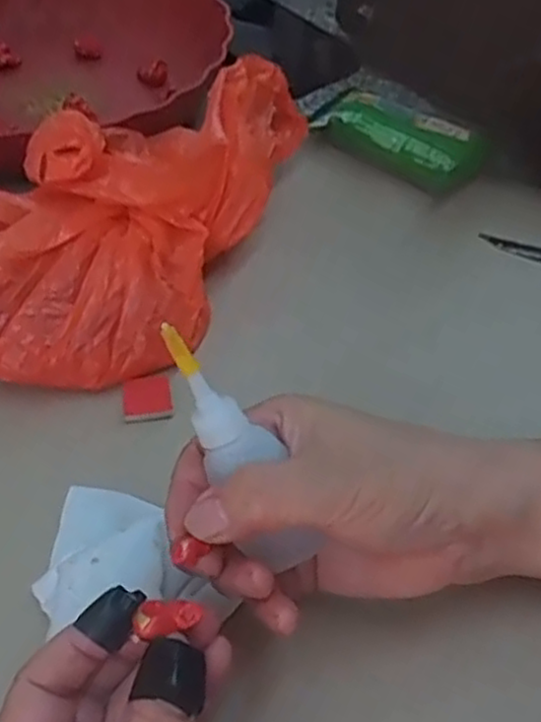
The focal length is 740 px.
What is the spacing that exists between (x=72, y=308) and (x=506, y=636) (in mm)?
237

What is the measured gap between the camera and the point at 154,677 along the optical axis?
0.200 m

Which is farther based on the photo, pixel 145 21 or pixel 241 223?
pixel 145 21

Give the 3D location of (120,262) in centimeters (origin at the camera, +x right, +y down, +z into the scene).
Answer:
(-7.4, -4.7, 36.9)

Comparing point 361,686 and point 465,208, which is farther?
point 465,208

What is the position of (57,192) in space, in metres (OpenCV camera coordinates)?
(-0.109, -0.084, 0.385)

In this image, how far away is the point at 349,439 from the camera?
25.2 cm

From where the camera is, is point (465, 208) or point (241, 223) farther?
point (465, 208)

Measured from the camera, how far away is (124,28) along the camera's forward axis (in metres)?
0.578

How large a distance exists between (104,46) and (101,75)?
0.023 meters

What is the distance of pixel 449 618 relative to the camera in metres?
0.287

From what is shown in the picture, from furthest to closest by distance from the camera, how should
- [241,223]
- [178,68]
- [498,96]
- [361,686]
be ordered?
[178,68] > [498,96] > [241,223] > [361,686]

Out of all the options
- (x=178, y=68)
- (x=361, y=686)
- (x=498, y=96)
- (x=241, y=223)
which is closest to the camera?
(x=361, y=686)

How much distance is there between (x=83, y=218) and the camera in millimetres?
379

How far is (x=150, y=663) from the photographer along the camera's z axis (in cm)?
20.5

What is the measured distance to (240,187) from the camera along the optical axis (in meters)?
0.399

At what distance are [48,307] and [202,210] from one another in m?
0.097

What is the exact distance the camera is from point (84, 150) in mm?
376

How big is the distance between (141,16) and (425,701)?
50.7 cm

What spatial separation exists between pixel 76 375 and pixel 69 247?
0.208 feet

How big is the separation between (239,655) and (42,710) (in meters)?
0.089

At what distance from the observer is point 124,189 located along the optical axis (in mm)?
379

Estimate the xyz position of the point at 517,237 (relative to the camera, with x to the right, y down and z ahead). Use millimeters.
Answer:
(141, -68, 455)
